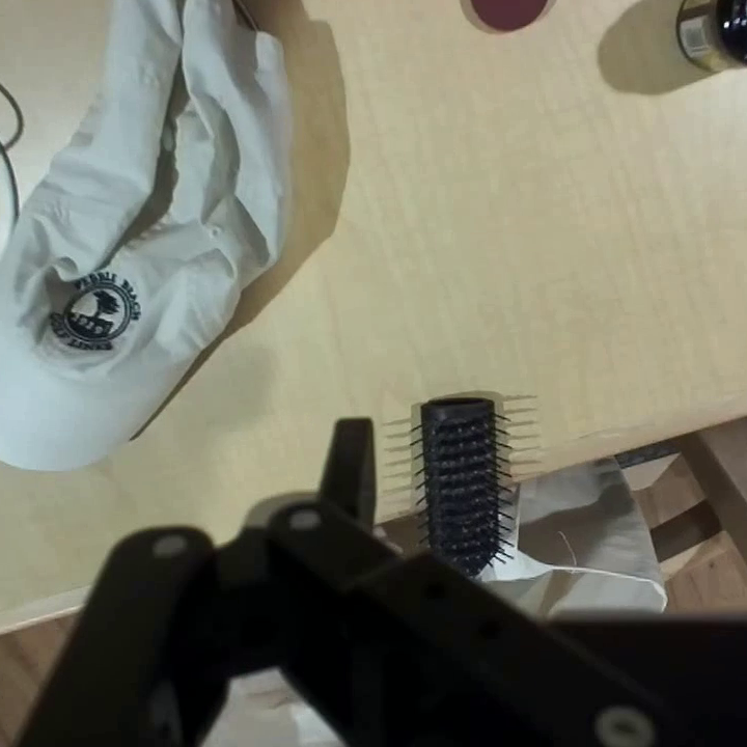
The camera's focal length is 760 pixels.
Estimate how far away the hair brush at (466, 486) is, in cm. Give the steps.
Real span ~ 5.2 cm
Edge pixels: (419, 492), (502, 482)
Span in pixels = sqrt((502 - 419)**2 + (492 - 482)**2) = 84 px
Distance = focal length * real span / span in pixels = 760 * 5.2 / 84 = 47.0 cm
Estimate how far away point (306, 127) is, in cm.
41.8
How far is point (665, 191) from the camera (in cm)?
42.7
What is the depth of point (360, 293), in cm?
44.9
